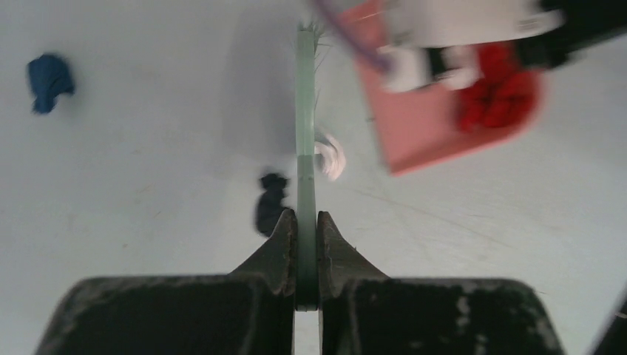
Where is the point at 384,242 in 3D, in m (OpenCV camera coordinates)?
(0.064, 0.059, 0.293)

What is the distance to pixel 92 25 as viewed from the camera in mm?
310

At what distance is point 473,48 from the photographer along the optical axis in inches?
9.88

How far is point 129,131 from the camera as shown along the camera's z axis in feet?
1.05

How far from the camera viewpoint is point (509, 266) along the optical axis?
0.28 m

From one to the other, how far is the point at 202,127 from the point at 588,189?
342 mm

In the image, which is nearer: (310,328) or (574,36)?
(310,328)

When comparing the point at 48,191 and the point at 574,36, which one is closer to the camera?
the point at 574,36

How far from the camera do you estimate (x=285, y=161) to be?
0.30 metres

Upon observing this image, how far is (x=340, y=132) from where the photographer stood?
0.935 ft

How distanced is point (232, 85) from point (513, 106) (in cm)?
23.7

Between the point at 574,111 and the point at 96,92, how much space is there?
0.44m

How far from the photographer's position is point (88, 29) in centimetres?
31.1

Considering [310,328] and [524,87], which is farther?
[524,87]

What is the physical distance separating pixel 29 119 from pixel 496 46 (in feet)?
1.50

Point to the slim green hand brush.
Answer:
[304, 111]

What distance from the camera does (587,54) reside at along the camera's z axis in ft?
0.80

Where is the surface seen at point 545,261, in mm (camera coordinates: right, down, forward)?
(199, 71, 272)
